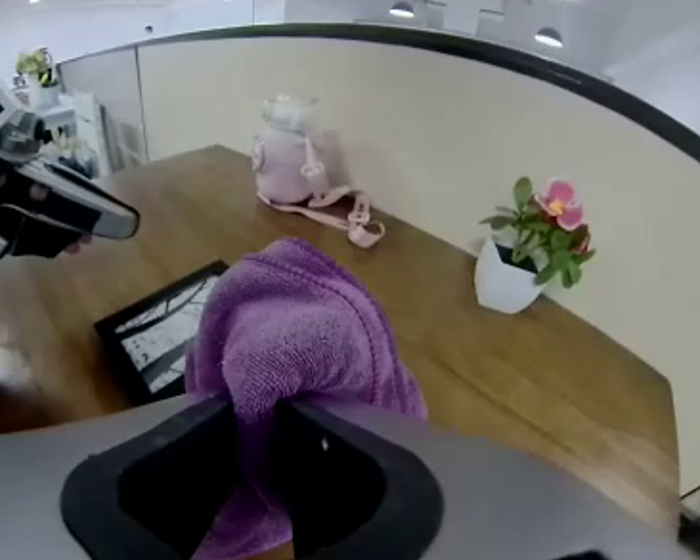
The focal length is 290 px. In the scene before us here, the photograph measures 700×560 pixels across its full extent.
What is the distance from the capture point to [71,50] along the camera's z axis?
7.420 feet

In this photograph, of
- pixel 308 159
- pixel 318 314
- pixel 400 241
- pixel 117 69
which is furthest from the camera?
pixel 117 69

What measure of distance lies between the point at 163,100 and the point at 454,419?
3.362 ft

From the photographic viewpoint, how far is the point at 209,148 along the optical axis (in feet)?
1.957

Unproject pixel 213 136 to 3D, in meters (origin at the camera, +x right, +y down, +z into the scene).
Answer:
(-0.333, -0.371, 0.623)

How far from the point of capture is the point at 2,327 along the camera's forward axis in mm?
155

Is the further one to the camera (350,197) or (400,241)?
(350,197)

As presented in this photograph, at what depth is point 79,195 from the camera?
0.454 ft

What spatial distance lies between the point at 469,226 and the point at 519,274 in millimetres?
137

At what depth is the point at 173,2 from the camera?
9.918 ft

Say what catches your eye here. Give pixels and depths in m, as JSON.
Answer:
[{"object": "purple cloth", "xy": [295, 329], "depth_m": 0.103}]

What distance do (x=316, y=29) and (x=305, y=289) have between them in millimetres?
507

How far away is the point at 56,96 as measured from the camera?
879 mm

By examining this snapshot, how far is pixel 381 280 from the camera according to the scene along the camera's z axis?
1.190 ft

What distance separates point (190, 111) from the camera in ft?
2.043

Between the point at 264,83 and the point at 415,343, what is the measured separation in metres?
0.531

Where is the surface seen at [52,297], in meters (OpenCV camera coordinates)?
(-0.311, 0.028, 0.203)

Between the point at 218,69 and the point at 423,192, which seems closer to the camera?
the point at 423,192
